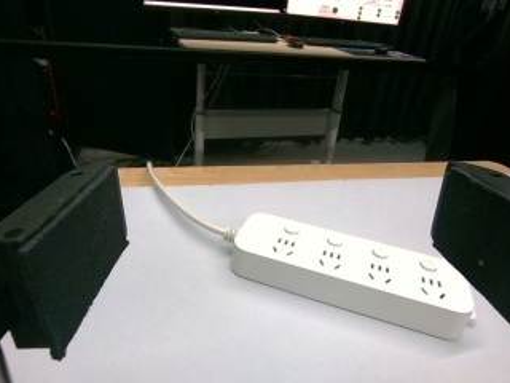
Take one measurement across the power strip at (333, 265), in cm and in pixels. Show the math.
Physical size ≈ 26.1 cm
Opposite edges: (191, 219), (473, 310)
Size in pixels = √((473 - 191)² + (310 - 219)²) = 296 px
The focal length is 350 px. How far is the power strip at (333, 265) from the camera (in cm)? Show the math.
Distance from the camera = focal length × physical size / size in pixels = 350 × 26.1 / 296 = 30.9 cm
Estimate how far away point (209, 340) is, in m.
0.254
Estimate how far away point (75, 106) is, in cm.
189.0
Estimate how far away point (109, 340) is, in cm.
24.6
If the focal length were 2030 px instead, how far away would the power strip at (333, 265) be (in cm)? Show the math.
Distance from the camera = focal length × physical size / size in pixels = 2030 × 26.1 / 296 = 179.0 cm
